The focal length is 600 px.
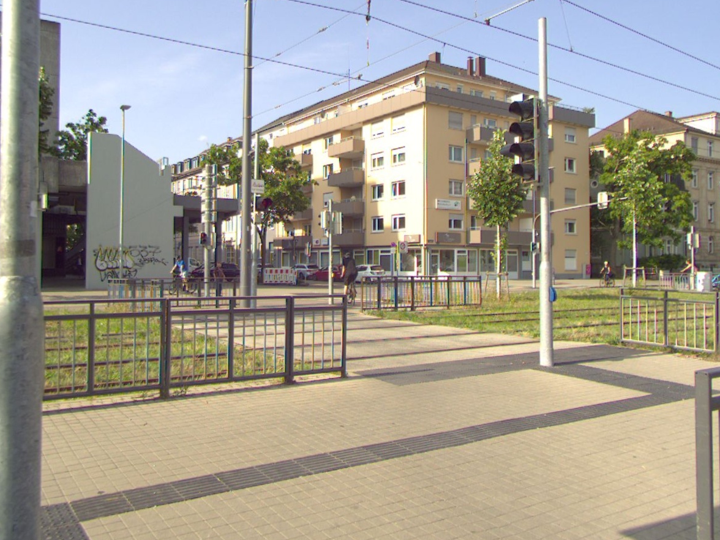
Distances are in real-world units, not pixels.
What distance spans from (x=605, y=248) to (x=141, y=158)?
51734 millimetres

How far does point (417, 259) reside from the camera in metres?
53.5

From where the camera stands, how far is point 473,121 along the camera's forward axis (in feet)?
175

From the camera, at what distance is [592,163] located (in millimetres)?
61933

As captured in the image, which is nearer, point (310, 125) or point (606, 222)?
point (310, 125)

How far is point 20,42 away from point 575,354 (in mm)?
8701

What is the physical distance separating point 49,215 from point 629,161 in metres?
39.1

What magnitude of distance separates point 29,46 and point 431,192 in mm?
49605

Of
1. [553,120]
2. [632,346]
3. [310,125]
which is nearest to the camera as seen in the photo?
[632,346]

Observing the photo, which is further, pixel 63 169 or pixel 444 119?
pixel 444 119

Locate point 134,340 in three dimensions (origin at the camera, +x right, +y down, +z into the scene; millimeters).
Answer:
(-3765, 1137, 9734)

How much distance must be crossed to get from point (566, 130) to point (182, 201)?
39967mm

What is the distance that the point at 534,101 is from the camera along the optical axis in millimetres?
8474

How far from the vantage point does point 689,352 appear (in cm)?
962

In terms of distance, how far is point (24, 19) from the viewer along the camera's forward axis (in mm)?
1681

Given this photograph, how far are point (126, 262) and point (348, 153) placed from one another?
31166 millimetres

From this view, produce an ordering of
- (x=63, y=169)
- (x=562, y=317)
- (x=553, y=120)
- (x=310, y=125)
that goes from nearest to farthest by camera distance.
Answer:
(x=562, y=317), (x=63, y=169), (x=553, y=120), (x=310, y=125)

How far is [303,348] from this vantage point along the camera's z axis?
9.24 metres

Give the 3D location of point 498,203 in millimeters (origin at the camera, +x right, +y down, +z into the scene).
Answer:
(4912, -2323, 22535)

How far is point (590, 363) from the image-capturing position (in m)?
8.49

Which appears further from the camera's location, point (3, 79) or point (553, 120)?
point (553, 120)

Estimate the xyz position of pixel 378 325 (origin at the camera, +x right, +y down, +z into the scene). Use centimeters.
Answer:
(35, 109, 1271)

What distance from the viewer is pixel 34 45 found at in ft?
5.87
